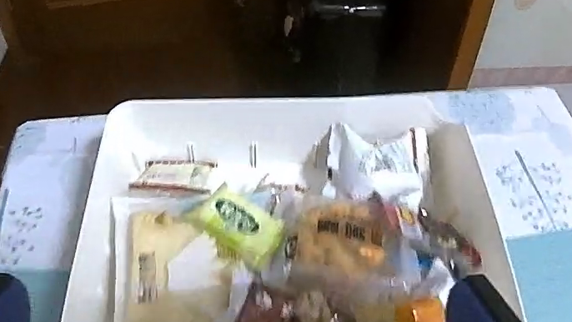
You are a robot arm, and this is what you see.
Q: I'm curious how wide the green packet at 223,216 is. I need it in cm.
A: 3.9 centimetres.
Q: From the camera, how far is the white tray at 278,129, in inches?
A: 18.2 inches.
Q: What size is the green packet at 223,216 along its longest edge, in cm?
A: 6.5 centimetres.
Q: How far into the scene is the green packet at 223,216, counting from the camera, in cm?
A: 37.7 centimetres.
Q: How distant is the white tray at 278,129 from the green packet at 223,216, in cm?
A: 11.7 centimetres.
